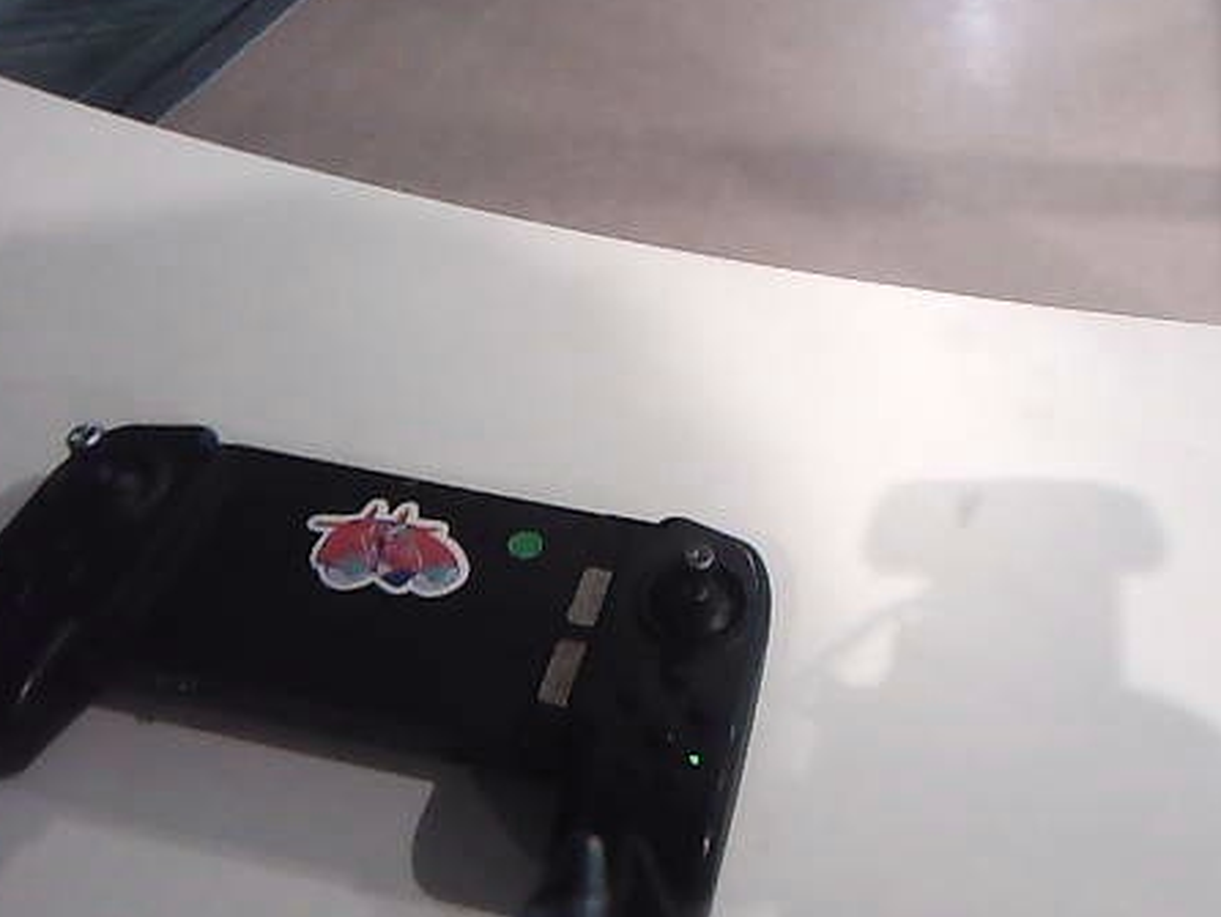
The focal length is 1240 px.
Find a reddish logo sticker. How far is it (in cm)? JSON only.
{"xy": [395, 551], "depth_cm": 36.3}
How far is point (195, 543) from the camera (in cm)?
35.9
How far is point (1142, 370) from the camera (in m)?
0.475
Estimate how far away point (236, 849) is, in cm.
32.5
